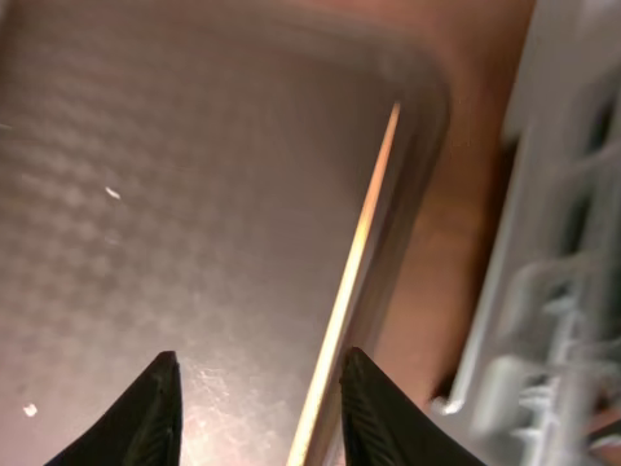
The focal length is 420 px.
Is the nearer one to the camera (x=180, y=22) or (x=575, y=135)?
(x=575, y=135)

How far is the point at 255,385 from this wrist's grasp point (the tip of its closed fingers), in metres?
0.158

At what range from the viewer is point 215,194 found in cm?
25.5

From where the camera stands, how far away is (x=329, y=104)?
260 millimetres

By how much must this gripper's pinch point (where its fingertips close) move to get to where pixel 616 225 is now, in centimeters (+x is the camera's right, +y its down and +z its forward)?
(11.1, -3.7, 5.5)

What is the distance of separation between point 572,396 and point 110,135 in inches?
10.66

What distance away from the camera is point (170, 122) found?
0.261m

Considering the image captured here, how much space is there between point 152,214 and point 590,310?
0.222m

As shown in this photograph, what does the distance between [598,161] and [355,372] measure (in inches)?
5.36

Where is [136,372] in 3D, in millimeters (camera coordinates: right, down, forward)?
(-105, 84, 243)

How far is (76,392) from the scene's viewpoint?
242 mm

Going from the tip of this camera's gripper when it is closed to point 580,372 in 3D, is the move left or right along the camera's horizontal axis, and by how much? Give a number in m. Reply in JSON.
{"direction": "right", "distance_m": 0.099}

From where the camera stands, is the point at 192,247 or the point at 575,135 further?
the point at 192,247

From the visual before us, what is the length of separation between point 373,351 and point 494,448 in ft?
0.256

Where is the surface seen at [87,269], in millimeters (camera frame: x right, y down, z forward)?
(-140, 23, 250)

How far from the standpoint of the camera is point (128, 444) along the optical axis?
0.061 meters

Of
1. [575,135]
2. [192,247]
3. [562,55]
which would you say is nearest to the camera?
[575,135]

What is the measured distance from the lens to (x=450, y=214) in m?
0.253

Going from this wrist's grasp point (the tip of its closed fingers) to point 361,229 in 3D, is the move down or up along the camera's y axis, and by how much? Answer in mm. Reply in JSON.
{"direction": "up", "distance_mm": 36}

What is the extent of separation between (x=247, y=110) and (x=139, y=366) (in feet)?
0.560

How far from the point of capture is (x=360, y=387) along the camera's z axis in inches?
3.38

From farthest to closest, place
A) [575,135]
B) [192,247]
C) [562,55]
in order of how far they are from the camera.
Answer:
[192,247] → [562,55] → [575,135]

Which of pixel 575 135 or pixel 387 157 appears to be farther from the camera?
pixel 387 157

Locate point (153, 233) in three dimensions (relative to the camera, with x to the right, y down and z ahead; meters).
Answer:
(-0.098, 0.000, 0.252)

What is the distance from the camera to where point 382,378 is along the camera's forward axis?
0.082 m

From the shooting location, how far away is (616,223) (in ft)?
0.490

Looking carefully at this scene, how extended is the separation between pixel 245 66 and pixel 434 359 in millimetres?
210
